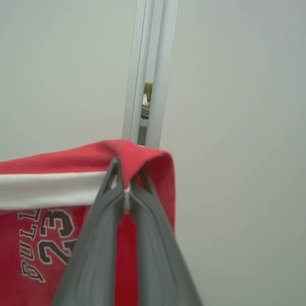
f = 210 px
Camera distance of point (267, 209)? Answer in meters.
0.45 m
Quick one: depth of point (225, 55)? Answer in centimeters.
45 cm
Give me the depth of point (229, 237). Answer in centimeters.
47 cm
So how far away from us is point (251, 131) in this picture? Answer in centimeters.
45 cm
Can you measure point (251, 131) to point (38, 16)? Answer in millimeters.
554 mm
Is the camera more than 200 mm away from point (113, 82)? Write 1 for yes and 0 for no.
1
